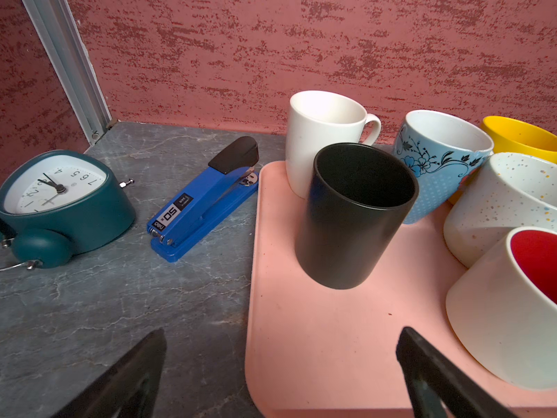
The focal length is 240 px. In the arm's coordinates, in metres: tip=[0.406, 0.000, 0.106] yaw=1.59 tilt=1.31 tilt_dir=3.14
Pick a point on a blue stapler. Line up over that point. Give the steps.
Blue stapler: pixel (226, 183)
Where the gripper would land: (266, 401)
Offset right in the picture ≈ -0.051 m
Offset up in the picture ≈ 0.169 m
Picture right, in the arm's axes = (cos(yaw), sin(yaw)) = (cos(1.59), sin(1.59)) = (-0.019, 1.000)
Picture up, in the arm's axes = (-sin(yaw), cos(yaw)) = (-1.000, -0.019)
Move = offset right × picture right + offset up × picture up = -0.051 × (-0.019, 1.000) + 0.169 × (-1.000, -0.019) = (-0.168, -0.054) m
Target = tip + move = (0.406, 0.000) + (-0.168, -0.054) = (0.238, -0.054) m
Length of the move = √((-0.168)² + (-0.054)²) = 0.176 m
Lined up to begin with (within 0.02 m)? 0.176 ≥ 0.02, so no
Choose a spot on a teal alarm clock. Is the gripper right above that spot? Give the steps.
Teal alarm clock: pixel (59, 209)
Where the gripper would land: (266, 401)
Offset right in the picture ≈ -0.169 m
Offset up in the picture ≈ 0.102 m
Picture right, in the arm's axes = (cos(yaw), sin(yaw)) = (cos(1.59), sin(1.59)) = (-0.019, 1.000)
Picture up, in the arm's axes = (-sin(yaw), cos(yaw)) = (-1.000, -0.019)
Move = offset right × picture right + offset up × picture up = -0.169 × (-0.019, 1.000) + 0.102 × (-1.000, -0.019) = (-0.099, -0.171) m
Target = tip + move = (0.406, 0.000) + (-0.099, -0.171) = (0.307, -0.171) m
Length of the move = √((-0.099)² + (-0.171)²) = 0.198 m
Lined up (within 0.02 m)? 0.198 ≥ 0.02, so no
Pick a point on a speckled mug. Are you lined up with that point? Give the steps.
Speckled mug: pixel (493, 199)
Where the gripper would land: (266, 401)
Offset right in the picture ≈ 0.189 m
Offset up in the picture ≈ 0.118 m
Picture right, in the arm's axes = (cos(yaw), sin(yaw)) = (cos(1.59), sin(1.59)) = (-0.019, 1.000)
Picture up, in the arm's axes = (-sin(yaw), cos(yaw)) = (-1.000, -0.019)
Move = offset right × picture right + offset up × picture up = 0.189 × (-0.019, 1.000) + 0.118 × (-1.000, -0.019) = (-0.122, 0.187) m
Target = tip + move = (0.406, 0.000) + (-0.122, 0.187) = (0.284, 0.187) m
Length of the move = √((-0.122)² + 0.187²) = 0.223 m
Lined up (within 0.02 m)? 0.223 ≥ 0.02, so no
